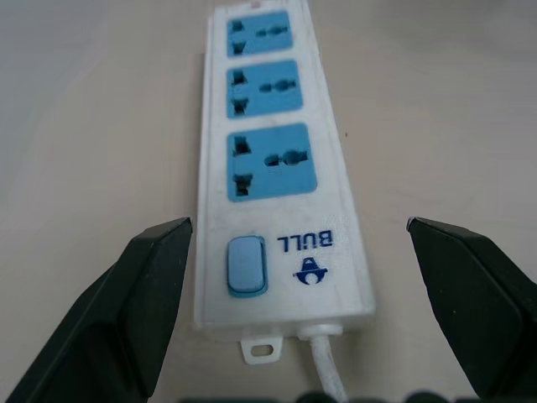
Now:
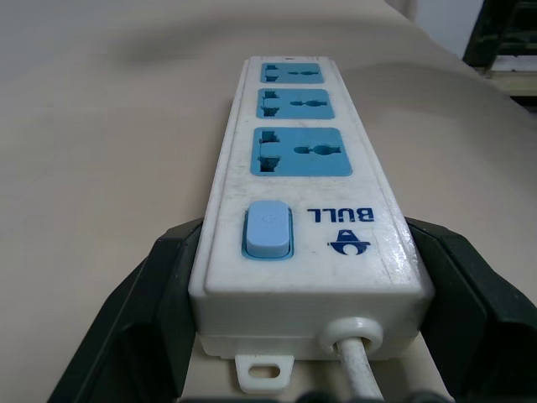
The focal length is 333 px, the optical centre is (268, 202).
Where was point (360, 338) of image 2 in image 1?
on the gripper
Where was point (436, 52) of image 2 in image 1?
out of view
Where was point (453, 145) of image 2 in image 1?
out of view
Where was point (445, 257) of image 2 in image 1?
on the gripper
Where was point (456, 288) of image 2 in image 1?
on the gripper
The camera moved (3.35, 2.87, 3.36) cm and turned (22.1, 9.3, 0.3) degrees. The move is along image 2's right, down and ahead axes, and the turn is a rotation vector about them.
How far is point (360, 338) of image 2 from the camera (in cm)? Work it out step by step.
In image 1: it moves with the camera, so can't triangulate
Depth ≈ 7.8 cm
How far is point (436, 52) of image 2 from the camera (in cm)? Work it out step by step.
In image 1: out of view, so can't triangulate
Depth ≈ 29.1 cm
